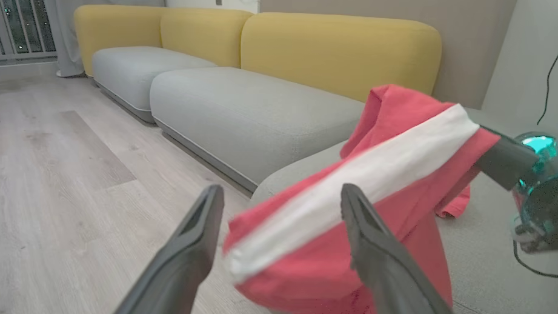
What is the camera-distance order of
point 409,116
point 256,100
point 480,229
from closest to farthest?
point 409,116, point 480,229, point 256,100

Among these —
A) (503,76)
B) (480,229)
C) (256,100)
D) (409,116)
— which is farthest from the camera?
(503,76)

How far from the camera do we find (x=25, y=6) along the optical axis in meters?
2.783

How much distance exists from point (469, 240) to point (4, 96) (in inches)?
120.44

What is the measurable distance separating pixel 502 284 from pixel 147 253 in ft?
2.863

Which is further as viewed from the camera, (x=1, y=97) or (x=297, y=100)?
(x=1, y=97)

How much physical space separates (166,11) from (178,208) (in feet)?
7.210

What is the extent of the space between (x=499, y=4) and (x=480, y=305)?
1253mm

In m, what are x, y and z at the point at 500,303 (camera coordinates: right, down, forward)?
(0.299, 0.199, 0.381)

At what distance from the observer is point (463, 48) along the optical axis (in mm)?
1226

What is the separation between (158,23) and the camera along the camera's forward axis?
2.596 m

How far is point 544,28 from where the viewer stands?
3.917 ft

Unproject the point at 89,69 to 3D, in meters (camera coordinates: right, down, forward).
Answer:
(-1.580, -0.733, 2.500)

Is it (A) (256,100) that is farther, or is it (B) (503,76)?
(B) (503,76)

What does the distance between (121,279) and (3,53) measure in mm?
3225

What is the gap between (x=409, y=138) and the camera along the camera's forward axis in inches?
6.92

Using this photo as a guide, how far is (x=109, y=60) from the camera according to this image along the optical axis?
2.061 metres

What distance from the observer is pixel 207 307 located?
741mm

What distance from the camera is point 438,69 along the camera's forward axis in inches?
51.76

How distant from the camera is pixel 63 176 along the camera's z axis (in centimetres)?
126.4

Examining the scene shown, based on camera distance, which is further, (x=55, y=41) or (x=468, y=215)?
(x=55, y=41)

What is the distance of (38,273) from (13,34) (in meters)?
3.097

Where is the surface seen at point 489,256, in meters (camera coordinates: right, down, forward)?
(0.321, 0.152, 0.435)
